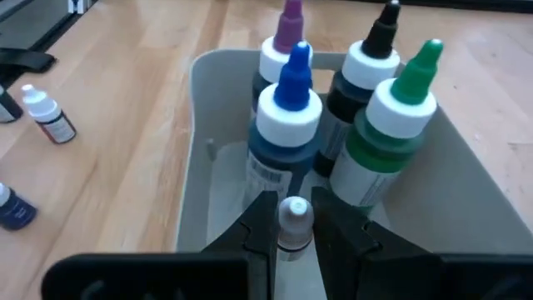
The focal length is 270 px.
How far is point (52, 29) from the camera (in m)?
0.32
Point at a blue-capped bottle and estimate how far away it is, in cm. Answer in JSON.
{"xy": [281, 142], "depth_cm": 11.5}
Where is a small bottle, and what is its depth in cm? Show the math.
Position in the image: (45, 112)
Endpoints: (35, 122), (57, 104)
Span in pixels = sqrt((57 - 35)**2 + (122 - 104)**2) = 28 px
Actual span ~ 1.9 cm
Depth = focal length * actual span / span in pixels = 270 * 1.9 / 28 = 18.3 cm
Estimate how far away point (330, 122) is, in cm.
16.6
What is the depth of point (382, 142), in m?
0.13
